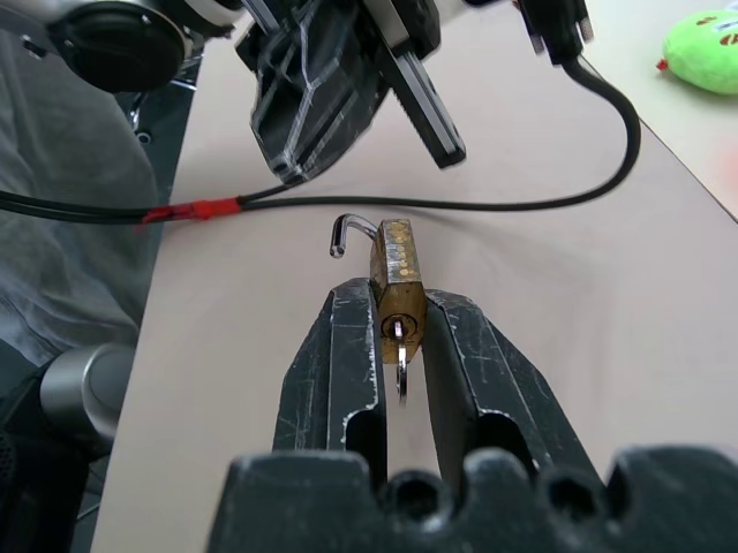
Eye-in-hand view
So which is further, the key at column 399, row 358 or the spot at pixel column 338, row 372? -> The key at column 399, row 358.
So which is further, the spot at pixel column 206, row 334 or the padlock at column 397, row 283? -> The spot at pixel column 206, row 334.
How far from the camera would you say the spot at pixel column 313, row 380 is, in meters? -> About 0.067 m.
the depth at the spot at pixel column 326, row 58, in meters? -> About 0.109 m.
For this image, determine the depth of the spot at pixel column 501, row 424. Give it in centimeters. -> About 6.3 cm.
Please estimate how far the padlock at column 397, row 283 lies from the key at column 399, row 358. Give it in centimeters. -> About 1.6 cm.
